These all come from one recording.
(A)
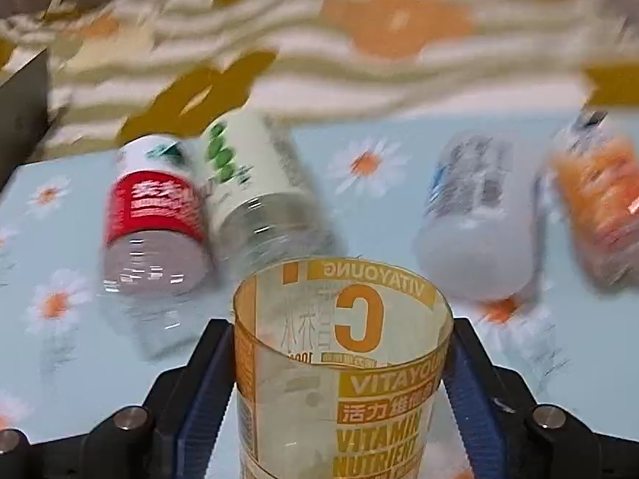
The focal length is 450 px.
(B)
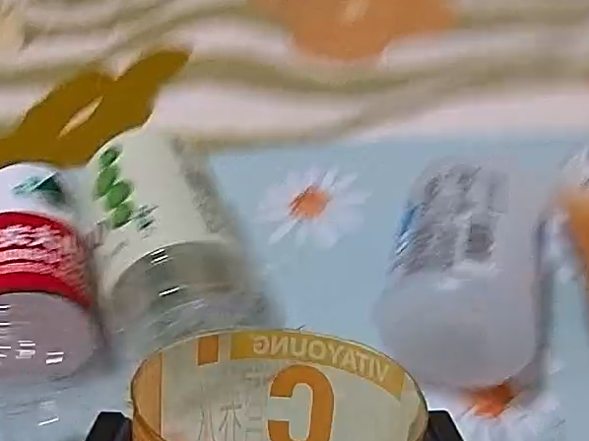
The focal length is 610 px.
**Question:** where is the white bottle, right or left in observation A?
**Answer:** right

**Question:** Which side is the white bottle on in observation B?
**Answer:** right

